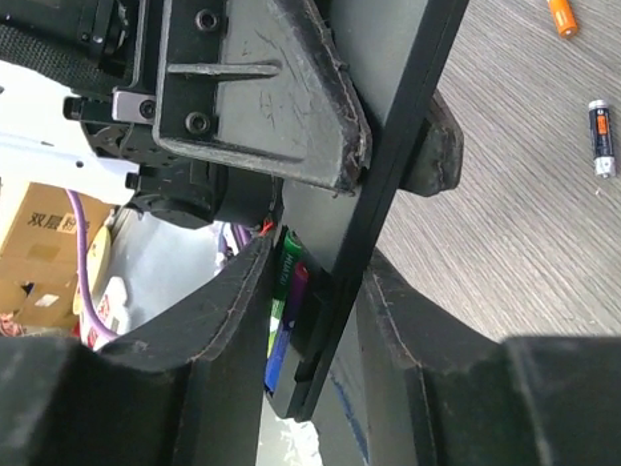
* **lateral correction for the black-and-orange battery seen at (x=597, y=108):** right
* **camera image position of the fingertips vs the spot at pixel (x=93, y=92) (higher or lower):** lower
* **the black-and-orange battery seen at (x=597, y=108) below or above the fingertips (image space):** above
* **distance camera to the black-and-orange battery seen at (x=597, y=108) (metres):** 0.28
